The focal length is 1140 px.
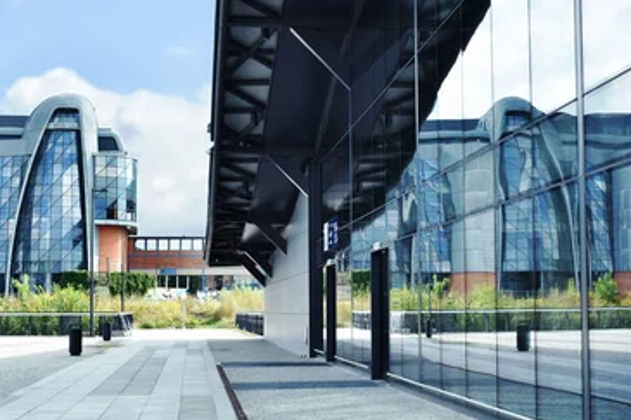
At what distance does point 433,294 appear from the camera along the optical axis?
17.1 meters

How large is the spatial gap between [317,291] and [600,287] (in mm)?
20600

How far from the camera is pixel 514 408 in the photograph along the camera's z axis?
1304 centimetres

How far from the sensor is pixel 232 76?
27.7 metres

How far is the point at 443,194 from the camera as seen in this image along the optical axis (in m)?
16.7

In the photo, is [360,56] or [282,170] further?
[282,170]

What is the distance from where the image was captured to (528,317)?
40.9 ft

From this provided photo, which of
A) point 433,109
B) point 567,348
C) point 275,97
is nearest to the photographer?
point 567,348

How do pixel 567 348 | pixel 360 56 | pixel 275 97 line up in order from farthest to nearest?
pixel 275 97, pixel 360 56, pixel 567 348

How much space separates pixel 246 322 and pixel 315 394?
43.2 meters

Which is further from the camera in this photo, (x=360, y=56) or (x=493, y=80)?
(x=360, y=56)

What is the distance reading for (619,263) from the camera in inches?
402

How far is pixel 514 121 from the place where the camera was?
13.3m

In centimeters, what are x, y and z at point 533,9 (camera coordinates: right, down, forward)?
(243, -224, 1270)

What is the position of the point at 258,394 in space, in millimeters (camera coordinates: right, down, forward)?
(-936, 3041, 18860)

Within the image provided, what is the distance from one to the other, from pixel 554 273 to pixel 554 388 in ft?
3.83

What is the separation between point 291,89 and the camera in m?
27.9

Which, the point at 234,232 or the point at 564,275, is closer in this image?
the point at 564,275

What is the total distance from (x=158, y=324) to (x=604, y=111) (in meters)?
57.8

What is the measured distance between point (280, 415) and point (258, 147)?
17015 millimetres

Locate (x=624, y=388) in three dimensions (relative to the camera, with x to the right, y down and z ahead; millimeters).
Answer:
(2697, 1552, 9907)

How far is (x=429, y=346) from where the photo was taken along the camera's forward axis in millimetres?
17542

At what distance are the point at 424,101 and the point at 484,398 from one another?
5.69 m
